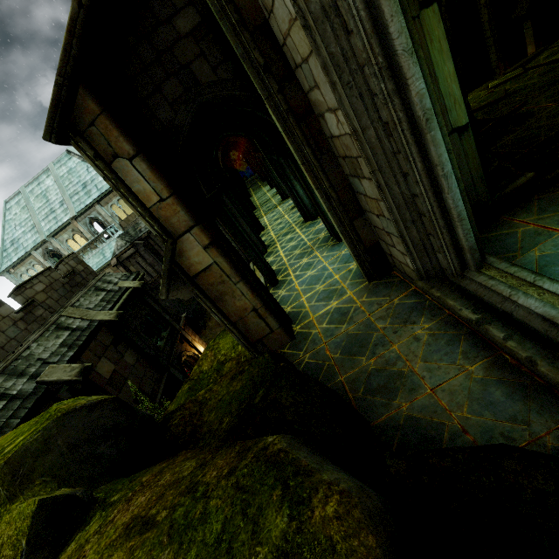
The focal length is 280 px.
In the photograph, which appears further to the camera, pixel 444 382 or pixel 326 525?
pixel 444 382

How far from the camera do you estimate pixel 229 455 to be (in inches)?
104

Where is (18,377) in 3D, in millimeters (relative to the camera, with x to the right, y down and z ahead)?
(-9372, 3532, 10047)

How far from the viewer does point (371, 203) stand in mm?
4738

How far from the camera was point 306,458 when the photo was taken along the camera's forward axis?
2123 mm

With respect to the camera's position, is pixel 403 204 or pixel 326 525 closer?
pixel 326 525

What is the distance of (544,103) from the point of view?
330 inches

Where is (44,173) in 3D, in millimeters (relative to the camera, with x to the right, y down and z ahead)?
(-26529, -11960, 31500)

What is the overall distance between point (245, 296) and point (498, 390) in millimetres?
4075

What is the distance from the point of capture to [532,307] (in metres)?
3.20

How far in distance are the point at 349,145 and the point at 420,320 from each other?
3.02m

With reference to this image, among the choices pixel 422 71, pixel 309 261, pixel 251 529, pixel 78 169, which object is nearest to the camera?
pixel 251 529

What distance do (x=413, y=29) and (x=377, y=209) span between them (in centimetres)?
230

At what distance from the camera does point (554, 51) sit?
11.1 m

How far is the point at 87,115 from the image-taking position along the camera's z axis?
4.00 meters

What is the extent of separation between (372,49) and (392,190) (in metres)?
1.74

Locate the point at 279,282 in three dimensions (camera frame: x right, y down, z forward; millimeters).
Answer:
(-14, 96, 8773)

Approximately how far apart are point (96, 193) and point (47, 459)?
109 feet

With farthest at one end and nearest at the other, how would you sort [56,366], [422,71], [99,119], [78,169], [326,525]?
[78,169] > [56,366] > [99,119] > [422,71] > [326,525]

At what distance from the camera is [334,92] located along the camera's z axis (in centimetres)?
349

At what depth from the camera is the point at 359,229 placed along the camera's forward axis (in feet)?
18.1

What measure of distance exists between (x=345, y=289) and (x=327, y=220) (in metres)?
2.54

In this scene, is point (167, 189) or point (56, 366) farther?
point (56, 366)
